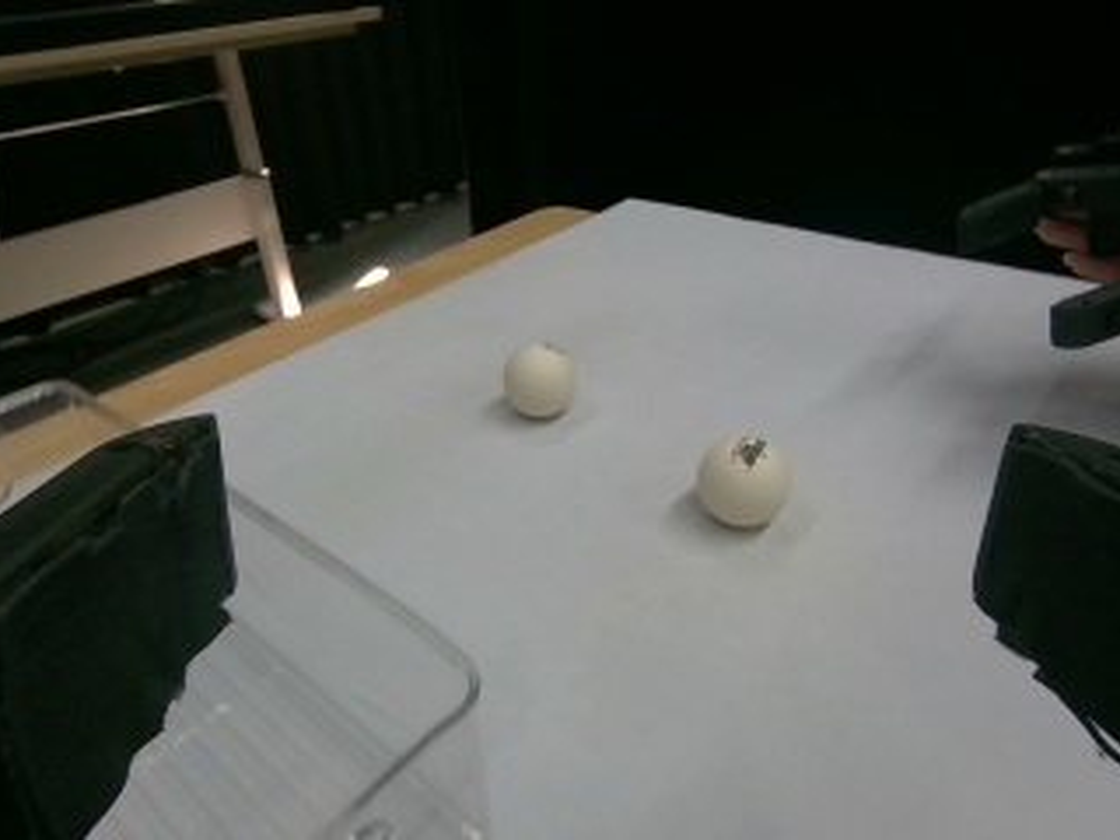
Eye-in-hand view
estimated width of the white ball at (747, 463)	3.8 centimetres
